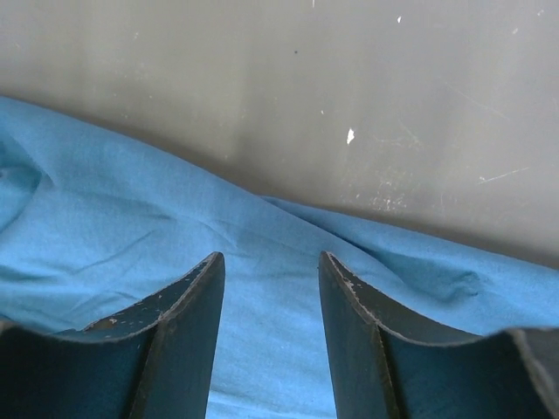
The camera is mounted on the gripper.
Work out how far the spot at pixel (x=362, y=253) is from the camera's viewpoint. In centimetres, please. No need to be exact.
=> Roughly 16 centimetres.
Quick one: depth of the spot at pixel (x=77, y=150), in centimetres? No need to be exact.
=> Roughly 15 centimetres.
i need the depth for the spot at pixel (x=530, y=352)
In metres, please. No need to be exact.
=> Roughly 0.03 metres.
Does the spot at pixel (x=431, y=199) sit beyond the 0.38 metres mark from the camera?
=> No.
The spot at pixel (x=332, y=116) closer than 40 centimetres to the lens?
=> Yes.
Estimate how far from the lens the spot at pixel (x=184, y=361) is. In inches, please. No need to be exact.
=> Roughly 3 inches.
